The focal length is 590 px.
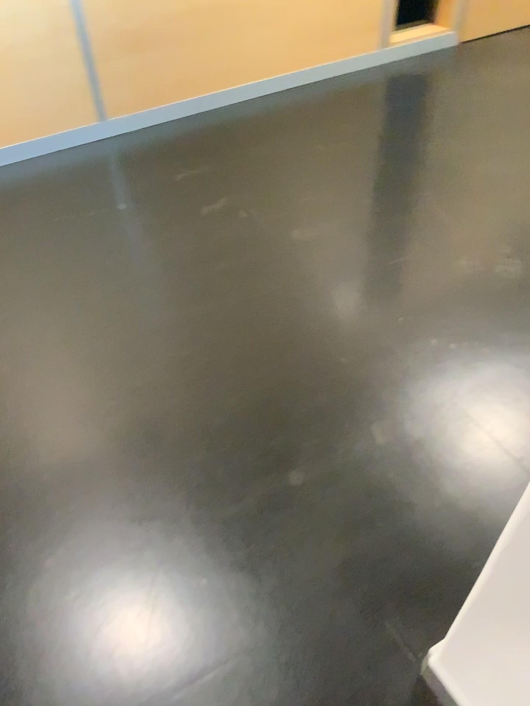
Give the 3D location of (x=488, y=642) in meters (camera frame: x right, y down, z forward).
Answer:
(0.33, 0.44, 0.87)

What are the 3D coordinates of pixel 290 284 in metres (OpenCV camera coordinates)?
(0.09, -0.21, 2.01)

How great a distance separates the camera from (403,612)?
4.04 feet

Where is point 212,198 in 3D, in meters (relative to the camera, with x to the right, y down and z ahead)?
(-0.21, -0.61, 2.42)

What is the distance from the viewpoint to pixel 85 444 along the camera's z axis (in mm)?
1562

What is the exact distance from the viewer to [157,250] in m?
2.17

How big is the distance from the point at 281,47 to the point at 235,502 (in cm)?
253

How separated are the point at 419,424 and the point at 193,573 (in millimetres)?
701

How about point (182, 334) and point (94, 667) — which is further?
point (182, 334)

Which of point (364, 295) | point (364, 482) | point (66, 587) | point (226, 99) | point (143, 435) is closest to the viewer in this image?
point (66, 587)

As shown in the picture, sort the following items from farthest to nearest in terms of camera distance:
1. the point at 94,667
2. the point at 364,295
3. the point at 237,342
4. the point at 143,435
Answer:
the point at 364,295 → the point at 237,342 → the point at 143,435 → the point at 94,667

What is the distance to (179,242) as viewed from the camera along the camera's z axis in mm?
2209

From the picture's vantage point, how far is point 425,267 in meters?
2.06

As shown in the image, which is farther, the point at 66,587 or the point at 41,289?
the point at 41,289

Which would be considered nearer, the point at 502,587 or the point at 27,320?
the point at 502,587

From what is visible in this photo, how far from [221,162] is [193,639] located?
6.64 feet

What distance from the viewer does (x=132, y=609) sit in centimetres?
126

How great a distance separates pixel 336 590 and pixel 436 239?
1.37m

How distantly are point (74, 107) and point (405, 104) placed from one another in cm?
164

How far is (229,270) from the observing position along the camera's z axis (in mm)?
2078

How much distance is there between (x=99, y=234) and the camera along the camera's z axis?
2264mm

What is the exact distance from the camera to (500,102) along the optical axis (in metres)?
3.00

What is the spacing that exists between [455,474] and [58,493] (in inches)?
39.0
